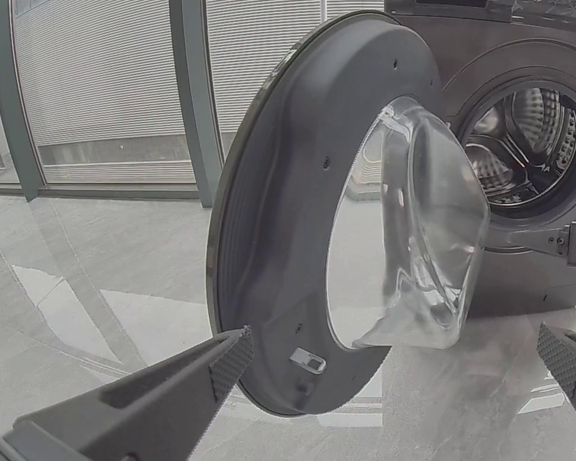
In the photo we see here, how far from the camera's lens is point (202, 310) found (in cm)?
93.2

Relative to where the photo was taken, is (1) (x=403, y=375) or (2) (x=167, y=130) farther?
(2) (x=167, y=130)

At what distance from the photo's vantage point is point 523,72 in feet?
1.204

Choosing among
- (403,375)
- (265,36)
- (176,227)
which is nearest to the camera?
(403,375)

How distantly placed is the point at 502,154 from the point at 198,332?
935 mm

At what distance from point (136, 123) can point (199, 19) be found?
61.8 cm

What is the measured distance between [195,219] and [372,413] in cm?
108.5

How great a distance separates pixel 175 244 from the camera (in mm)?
1251

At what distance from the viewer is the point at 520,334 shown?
0.623 metres

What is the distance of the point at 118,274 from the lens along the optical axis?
1130mm

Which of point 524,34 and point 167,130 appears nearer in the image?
point 524,34

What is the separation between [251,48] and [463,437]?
56.46 inches

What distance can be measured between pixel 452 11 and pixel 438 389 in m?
0.744

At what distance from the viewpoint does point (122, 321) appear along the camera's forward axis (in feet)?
3.044

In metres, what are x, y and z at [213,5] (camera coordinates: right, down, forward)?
(-0.370, -0.903, 1.111)

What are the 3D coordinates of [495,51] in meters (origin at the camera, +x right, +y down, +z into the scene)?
(0.322, -0.289, 0.364)

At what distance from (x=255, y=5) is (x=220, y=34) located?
198mm

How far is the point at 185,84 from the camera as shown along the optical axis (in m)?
1.185

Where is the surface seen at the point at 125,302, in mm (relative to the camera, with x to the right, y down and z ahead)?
(-532, 237, 1003)

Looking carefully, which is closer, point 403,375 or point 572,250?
point 572,250

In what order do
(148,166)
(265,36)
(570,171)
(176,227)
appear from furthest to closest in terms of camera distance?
(148,166) > (176,227) > (265,36) > (570,171)

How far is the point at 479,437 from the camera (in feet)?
1.557

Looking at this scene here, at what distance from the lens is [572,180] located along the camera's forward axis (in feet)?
1.494
